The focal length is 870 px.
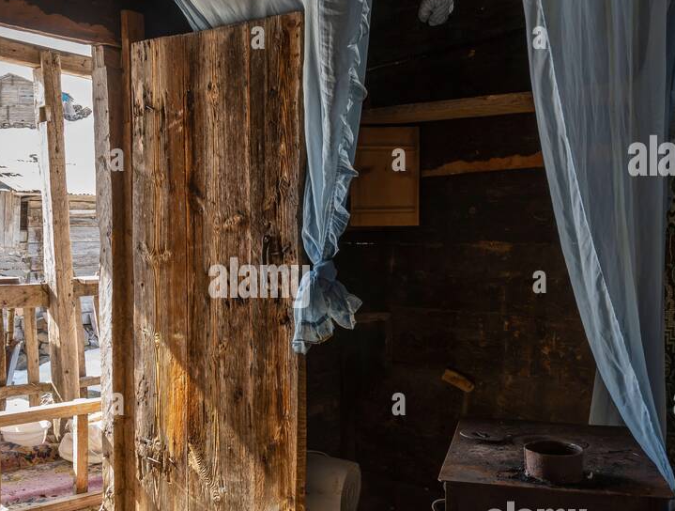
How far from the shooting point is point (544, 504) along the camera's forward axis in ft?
8.75

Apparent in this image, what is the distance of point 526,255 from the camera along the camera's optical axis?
460 centimetres

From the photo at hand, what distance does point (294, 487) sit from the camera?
3.78 metres

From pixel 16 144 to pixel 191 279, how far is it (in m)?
4.38

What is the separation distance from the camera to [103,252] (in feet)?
14.9

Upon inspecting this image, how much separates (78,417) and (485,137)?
2.76 metres

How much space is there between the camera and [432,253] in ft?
16.3

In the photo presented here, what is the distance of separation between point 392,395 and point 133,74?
7.59ft

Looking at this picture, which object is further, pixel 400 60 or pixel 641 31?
pixel 400 60

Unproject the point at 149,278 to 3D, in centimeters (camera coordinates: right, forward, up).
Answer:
(-94, 432, -11)

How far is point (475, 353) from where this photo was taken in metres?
4.79

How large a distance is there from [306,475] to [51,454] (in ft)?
9.39

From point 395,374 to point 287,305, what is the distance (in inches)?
59.9

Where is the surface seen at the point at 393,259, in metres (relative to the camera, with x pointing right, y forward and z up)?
(0.32, 5.15, -0.03)

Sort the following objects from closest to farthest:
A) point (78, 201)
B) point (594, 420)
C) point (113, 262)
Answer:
point (594, 420) → point (113, 262) → point (78, 201)

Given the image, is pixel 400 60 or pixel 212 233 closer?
pixel 212 233

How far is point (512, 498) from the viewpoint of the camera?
2697 mm

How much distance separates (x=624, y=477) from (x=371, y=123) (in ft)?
7.91

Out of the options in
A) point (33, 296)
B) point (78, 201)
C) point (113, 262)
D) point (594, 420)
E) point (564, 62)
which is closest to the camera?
point (564, 62)

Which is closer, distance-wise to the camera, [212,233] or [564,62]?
[564,62]

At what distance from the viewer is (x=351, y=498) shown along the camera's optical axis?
14.1 ft

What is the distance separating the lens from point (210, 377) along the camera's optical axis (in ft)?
13.3

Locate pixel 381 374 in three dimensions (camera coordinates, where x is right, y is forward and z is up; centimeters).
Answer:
(26, 520, -71)
